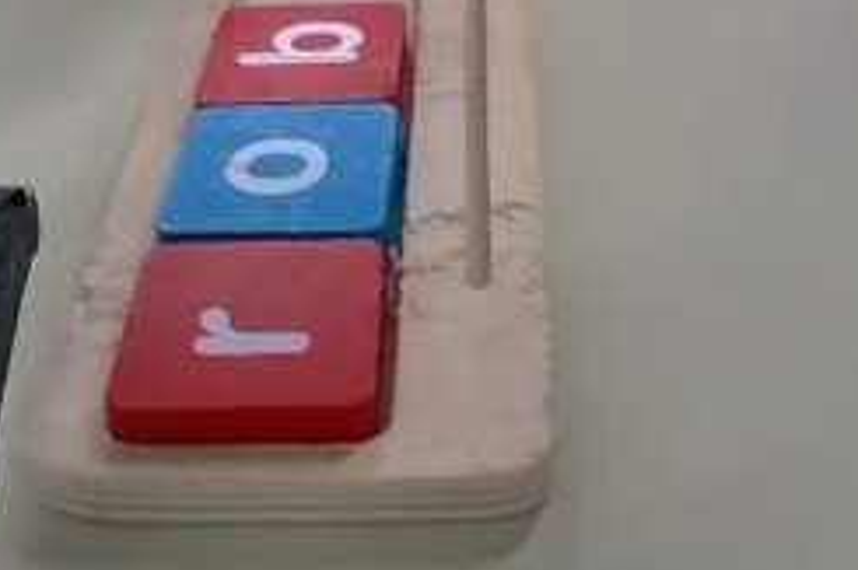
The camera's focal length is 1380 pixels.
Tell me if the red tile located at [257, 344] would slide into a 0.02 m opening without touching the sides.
no
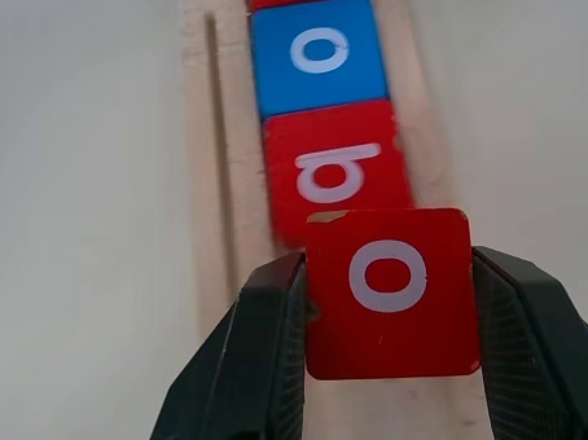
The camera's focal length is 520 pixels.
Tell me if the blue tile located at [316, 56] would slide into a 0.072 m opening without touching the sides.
yes
